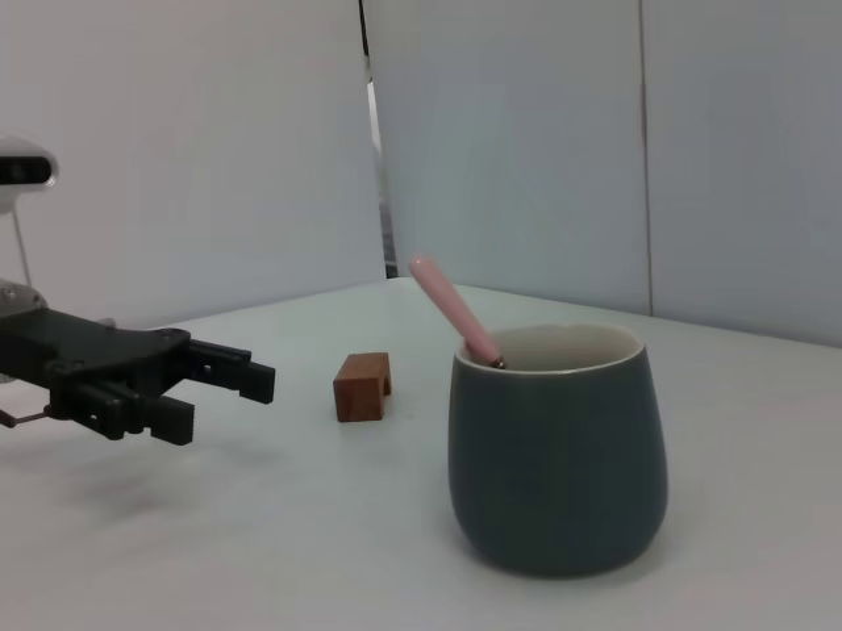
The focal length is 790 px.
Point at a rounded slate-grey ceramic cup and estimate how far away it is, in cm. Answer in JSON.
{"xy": [557, 459], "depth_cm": 30.5}
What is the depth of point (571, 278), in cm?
80.2
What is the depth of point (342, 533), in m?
0.380
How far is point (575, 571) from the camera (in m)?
0.319
